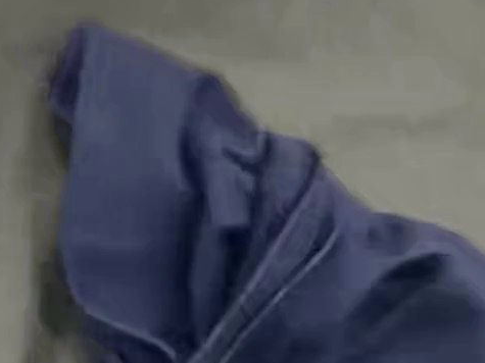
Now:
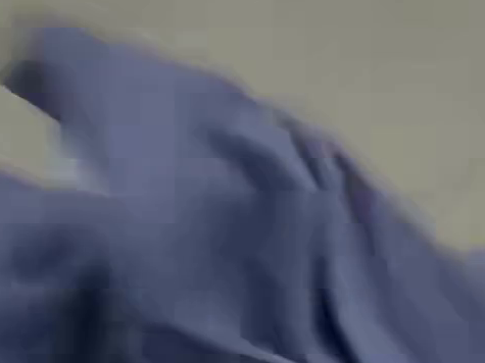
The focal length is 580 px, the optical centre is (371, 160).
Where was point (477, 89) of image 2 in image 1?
out of view
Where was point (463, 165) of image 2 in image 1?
out of view
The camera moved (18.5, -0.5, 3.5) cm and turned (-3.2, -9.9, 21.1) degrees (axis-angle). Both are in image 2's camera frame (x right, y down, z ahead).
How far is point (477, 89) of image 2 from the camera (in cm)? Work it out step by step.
In image 1: out of view, so can't triangulate
Depth by eye: about 31.2 cm
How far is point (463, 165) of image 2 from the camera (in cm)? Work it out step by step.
In image 1: out of view, so can't triangulate
Depth by eye: about 28.1 cm
